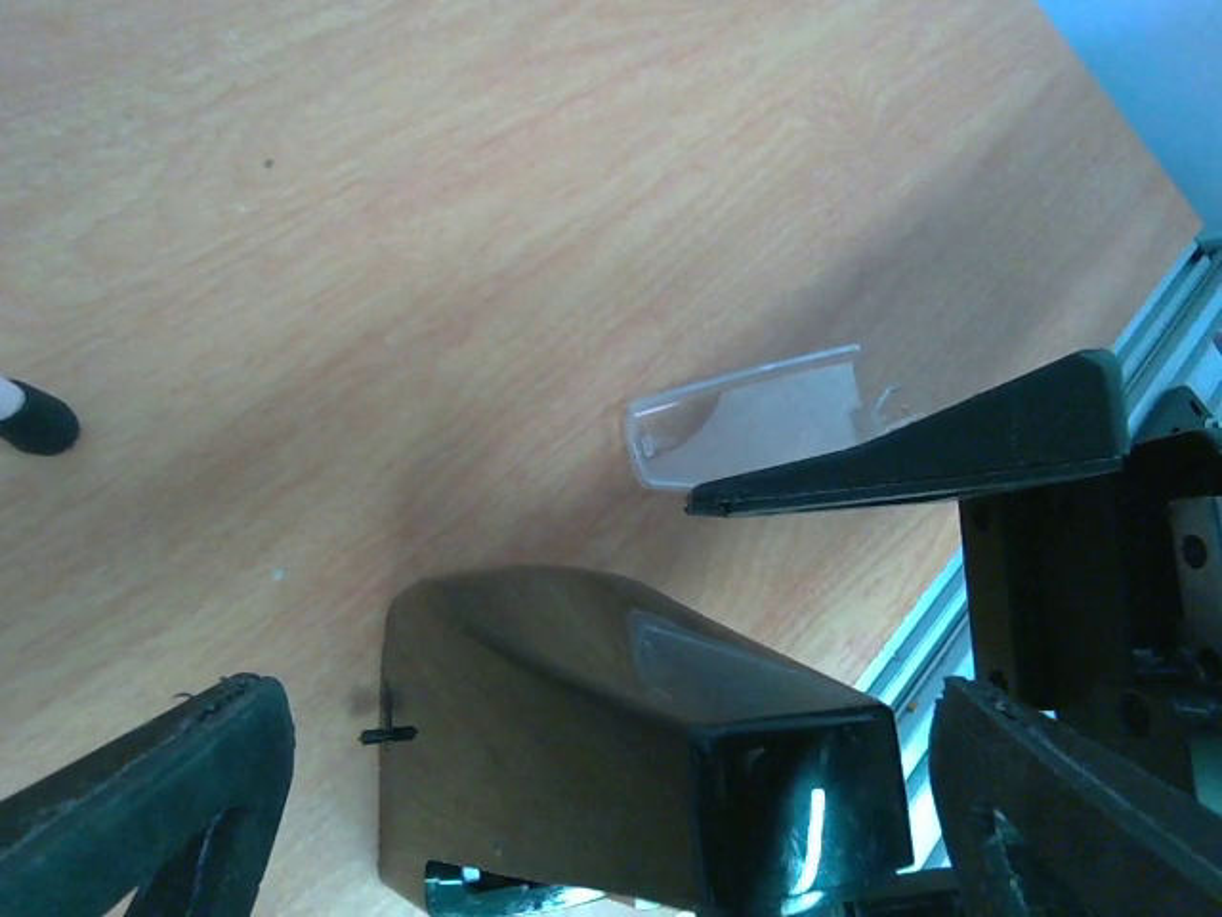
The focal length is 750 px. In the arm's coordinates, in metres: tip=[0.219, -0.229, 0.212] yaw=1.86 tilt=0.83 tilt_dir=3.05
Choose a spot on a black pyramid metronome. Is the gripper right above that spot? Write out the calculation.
Black pyramid metronome: at (629, 738)
Spot straight below the gripper: (449, 701)
Gap right in the image ≈ 0.015 m
Gap up in the image ≈ -0.005 m
Image right, in the arm's axes = (cos(yaw), sin(yaw)) = (cos(1.86), sin(1.86)) = (-0.285, 0.958)
Image up, in the arm's axes = (-sin(yaw), cos(yaw)) = (-0.958, -0.285)
Move = gap right · image right + gap up · image up = 0.015 · (-0.285, 0.958) + (-0.005) · (-0.958, -0.285) = (0.001, 0.016) m
Goal = tip + move = (0.219, -0.229) + (0.001, 0.016) = (0.220, -0.213) m
Distance to move = √(0.001² + 0.016²) = 0.016 m
Lined up (within 0.02 m)? 0.016 < 0.02, so yes
